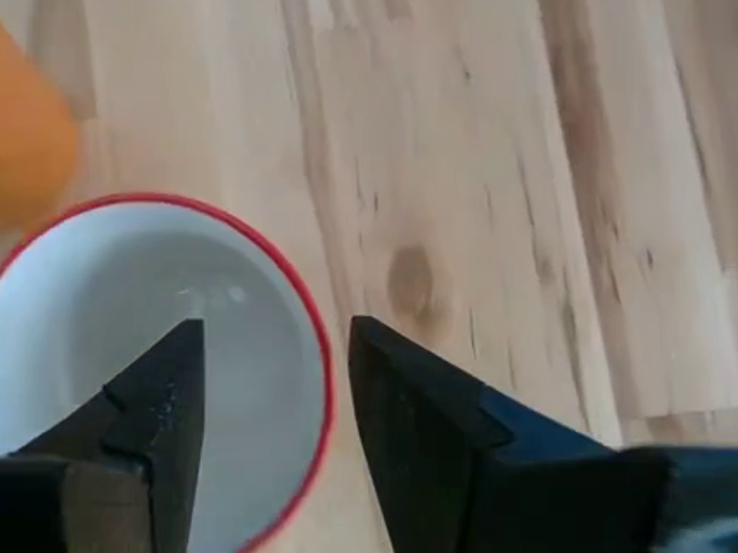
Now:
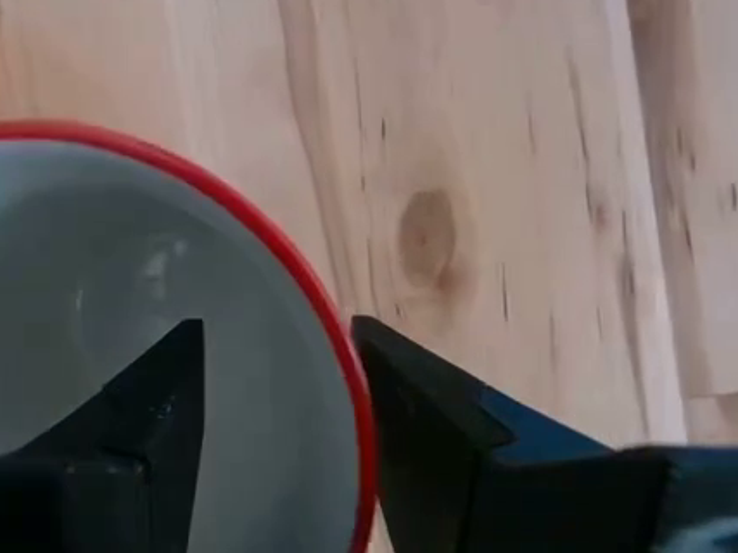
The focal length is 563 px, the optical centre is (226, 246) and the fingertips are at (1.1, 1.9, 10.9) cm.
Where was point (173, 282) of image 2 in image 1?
[215, 309]
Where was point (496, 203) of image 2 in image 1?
[464, 257]
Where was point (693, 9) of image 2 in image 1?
[609, 118]
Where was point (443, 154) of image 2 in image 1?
[421, 219]
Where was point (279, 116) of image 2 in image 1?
[298, 192]
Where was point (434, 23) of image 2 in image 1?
[415, 124]
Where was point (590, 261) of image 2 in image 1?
[539, 305]
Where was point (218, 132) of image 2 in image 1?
[252, 201]
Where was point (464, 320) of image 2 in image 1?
[440, 348]
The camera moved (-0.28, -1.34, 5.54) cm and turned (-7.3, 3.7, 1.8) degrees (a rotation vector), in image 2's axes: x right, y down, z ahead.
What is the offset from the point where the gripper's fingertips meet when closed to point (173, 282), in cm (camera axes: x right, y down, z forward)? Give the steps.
Same point in image 1: (215, 309)
Lens distortion: small
Corrected for the turn = (215, 309) rotated by (7.3, -3.7, -1.8) degrees = (180, 238)
Shift in y = 238 - 282 = -44 px
Pixels from centre = 238 - 246 = -8 px
Depth = (focal length * move down - pixels from centre * move ahead) / shift = (563 * (-1.34) - (-8) * 5.54) / (-44) = (-754.42 - (-44.32)) / (-44) = -710.1 / (-44) = 16.1 cm
Right of the camera = (x - centre x) * depth / focal length = (173 - 226) * 16.1 / 563 = -1.5 cm
Down from the camera = (y - centre y) * depth / focal length = (282 - 246) * 16.1 / 563 = 1.0 cm
From the fingertips = (right, down, depth) - fingertips = (-1.5, 1.0, 16.1) - (1.1, 1.9, 10.9) = (-2.6, -0.9, 5.2) cm
Would the fingertips close on that exact spot? no
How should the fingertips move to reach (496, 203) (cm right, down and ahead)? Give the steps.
Same point in image 1: (464, 257)
Lens distortion: small
Corrected for the turn = (464, 257) rotated by (7.3, -3.7, -1.8) degrees = (423, 179)
Shift in x = 423 - 496 = -73 px
Pixels from centre = 423 - 226 = 197 px
Depth = (focal length * move right - pixels from centre * move ahead) / shift = (563 * (-0.28) - 197 * 5.54) / (-73) = (-157.64 - 1091.38) / (-73) = -1249.02 / (-73) = 17.1 cm
Right of the camera = (x - centre x) * depth / focal length = (496 - 226) * 17.1 / 563 = 8.2 cm
Down from the camera = (y - centre y) * depth / focal length = (203 - 246) * 17.1 / 563 = -1.3 cm
From the fingertips = (right, down, depth) - fingertips = (8.2, -1.3, 17.1) - (1.1, 1.9, 10.9) = (7.1, -3.2, 6.2) cm
Would the fingertips close on that exact spot? no
